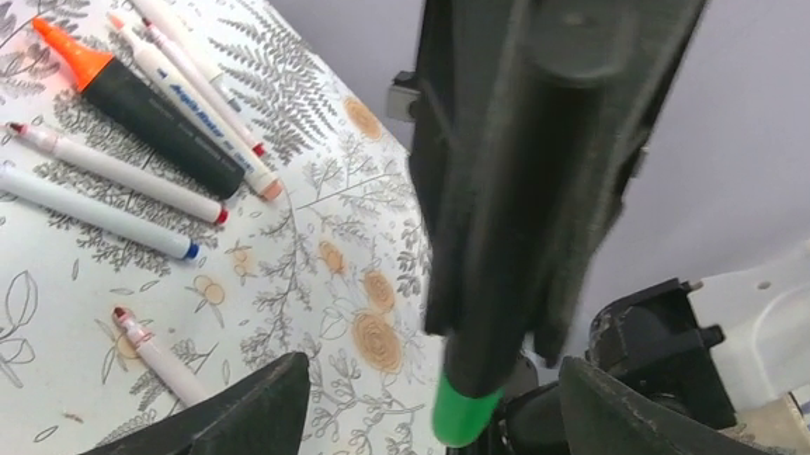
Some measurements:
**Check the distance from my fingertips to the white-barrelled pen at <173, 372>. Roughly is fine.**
107 mm

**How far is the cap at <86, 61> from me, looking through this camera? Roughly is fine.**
227 mm

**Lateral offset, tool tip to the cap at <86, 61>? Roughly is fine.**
146 mm left

